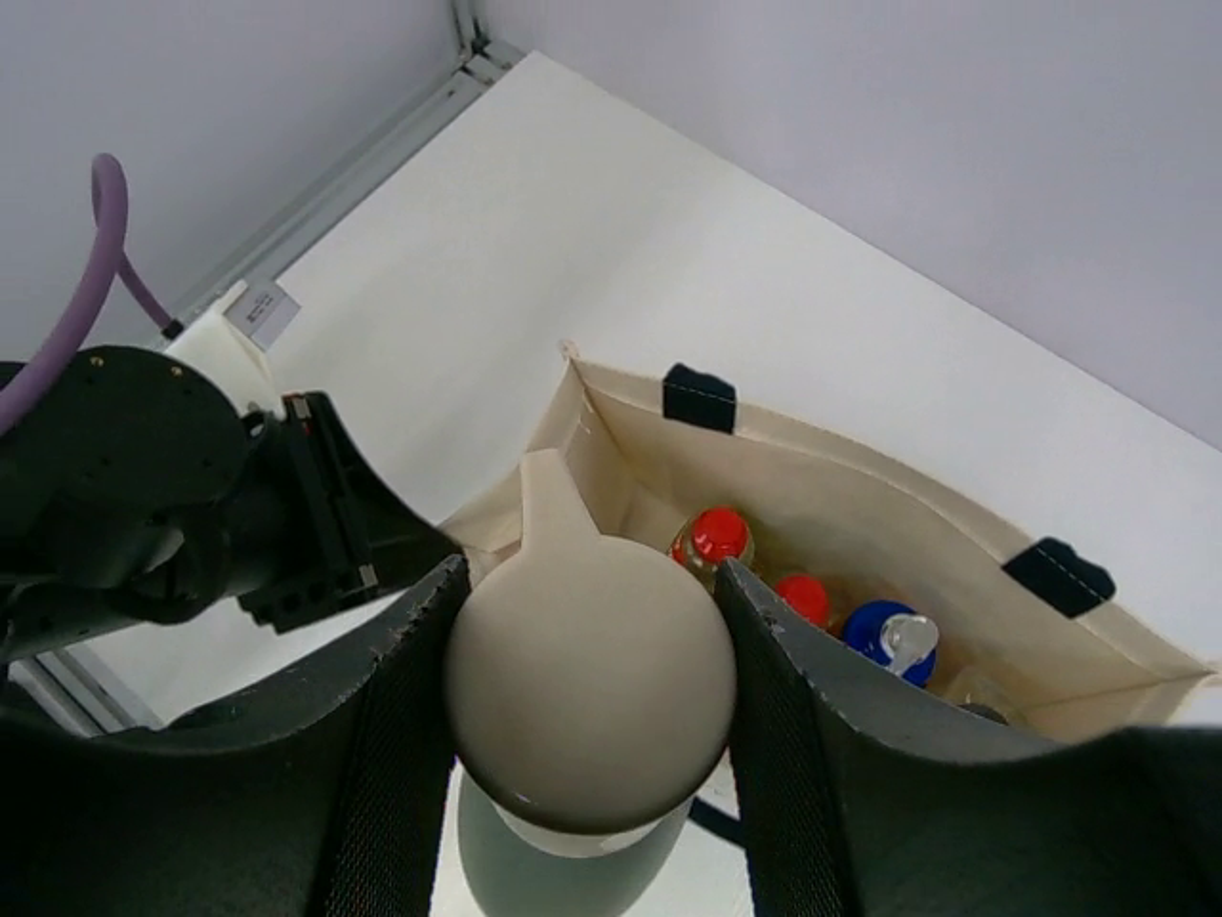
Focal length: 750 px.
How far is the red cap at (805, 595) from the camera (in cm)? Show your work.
Actual size ≈ 3.1 cm
Opposite edges: (788, 578), (829, 618)
Apparent size = √((829 - 788)² + (618 - 578)²) = 57 px
Depth = focal length · actual size / apparent size = 750 · 3.1 / 57 = 40.8 cm
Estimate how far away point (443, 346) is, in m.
0.675
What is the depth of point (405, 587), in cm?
35.3
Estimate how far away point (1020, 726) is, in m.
0.391
